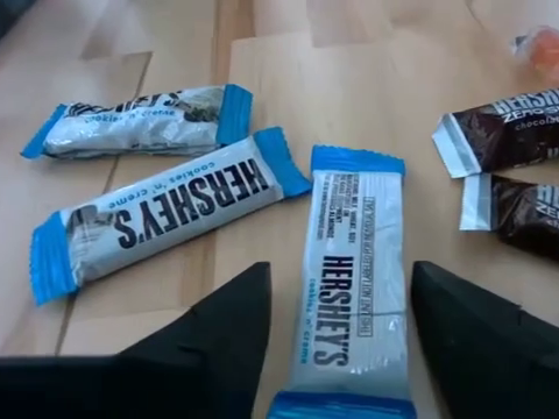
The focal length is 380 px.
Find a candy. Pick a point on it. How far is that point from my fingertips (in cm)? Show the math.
Where the fingertips would meet: pixel (344, 279), depth: about 11.0 cm
Candy: pixel (98, 236), depth: about 11.9 cm
Forward = object depth - fingertip depth = 11.9 - 11.0 = 0.9 cm
Right of the fingertips: about -7.7 cm
Down from the fingertips: about -1.2 cm
Total distance = sqrt(forward^2 + right^2 + down^2) = sqrt(0.9^2 + (-7.7)^2 + (-1.2)^2) = 7.8 cm
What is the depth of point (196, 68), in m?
0.188
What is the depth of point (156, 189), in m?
0.128
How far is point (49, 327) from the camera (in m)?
0.112
